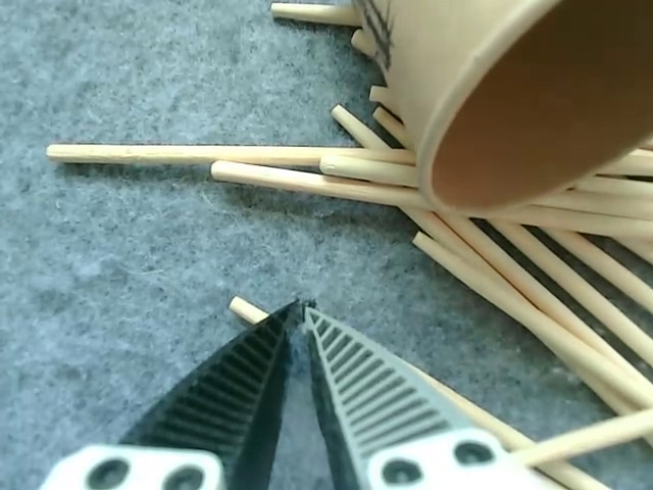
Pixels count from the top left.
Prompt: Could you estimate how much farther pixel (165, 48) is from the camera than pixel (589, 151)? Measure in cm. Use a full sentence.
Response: Pixel (165, 48) is farther from the camera than pixel (589, 151) by 3.6 centimeters.

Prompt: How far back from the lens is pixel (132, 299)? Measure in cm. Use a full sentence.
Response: Relative to the camera, pixel (132, 299) sits at a depth of 14.2 centimeters.

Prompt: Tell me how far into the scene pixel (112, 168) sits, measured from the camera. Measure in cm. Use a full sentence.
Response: As far as I can tell, pixel (112, 168) is 14.6 centimeters from the camera.

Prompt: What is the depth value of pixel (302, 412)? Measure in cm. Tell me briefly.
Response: Pixel (302, 412) lies at roughly 13.2 centimeters from the camera.

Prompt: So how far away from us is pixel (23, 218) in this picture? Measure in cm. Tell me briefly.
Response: Measured from the camera, pixel (23, 218) is 14.7 centimeters away.

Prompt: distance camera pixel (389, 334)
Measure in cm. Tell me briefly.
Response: The depth of pixel (389, 334) is 13.5 centimeters.

